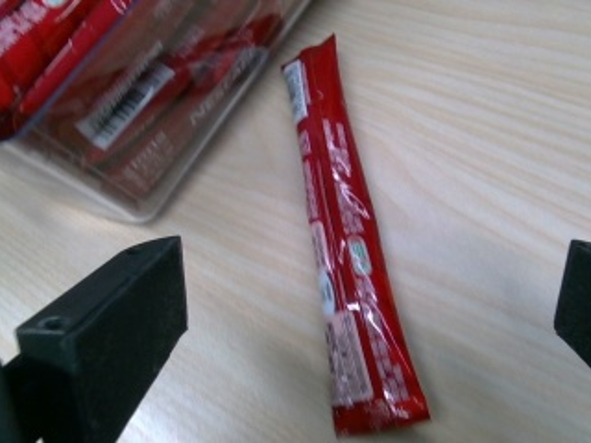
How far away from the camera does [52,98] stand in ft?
0.333

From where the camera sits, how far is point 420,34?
7.14 inches

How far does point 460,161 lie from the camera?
0.149m

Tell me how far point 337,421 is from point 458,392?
0.121 ft

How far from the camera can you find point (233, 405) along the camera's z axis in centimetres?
12.2

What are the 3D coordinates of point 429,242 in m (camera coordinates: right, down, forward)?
(0.047, 0.007, 0.136)

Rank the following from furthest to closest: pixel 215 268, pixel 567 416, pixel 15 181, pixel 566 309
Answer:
pixel 15 181 → pixel 215 268 → pixel 567 416 → pixel 566 309

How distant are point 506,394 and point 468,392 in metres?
0.011

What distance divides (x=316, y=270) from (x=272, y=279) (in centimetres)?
1.5

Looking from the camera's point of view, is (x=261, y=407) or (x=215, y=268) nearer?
(x=261, y=407)

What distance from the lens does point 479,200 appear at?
0.141 metres

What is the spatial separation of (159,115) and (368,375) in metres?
0.103

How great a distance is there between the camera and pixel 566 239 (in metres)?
0.130

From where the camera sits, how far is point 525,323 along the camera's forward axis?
0.120m

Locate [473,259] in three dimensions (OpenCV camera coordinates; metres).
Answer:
(0.061, 0.013, 0.131)

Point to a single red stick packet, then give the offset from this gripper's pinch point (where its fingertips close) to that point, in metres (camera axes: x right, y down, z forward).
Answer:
(351, 240), offset (0.000, 0.000, 0.018)

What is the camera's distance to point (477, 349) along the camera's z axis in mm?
119

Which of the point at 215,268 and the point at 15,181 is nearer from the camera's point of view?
the point at 215,268
